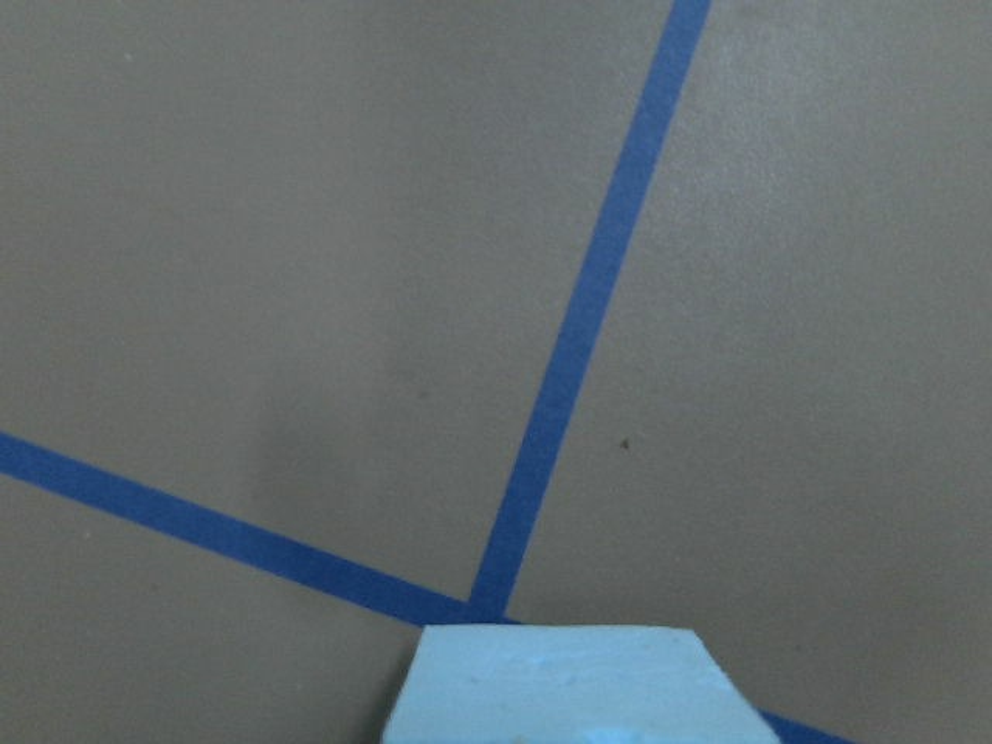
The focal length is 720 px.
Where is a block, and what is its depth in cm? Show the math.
Pixel: (484, 682)
Opposite edges: (405, 684), (732, 684)
Size in pixels = 732 − 405 = 327 px
Real size ≈ 6.2 cm
Distance from the camera = focal length × real size / size in pixels = 720 × 6.2 / 327 = 13.7 cm
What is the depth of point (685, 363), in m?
0.188
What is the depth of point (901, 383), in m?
0.187
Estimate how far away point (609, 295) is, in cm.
18.9
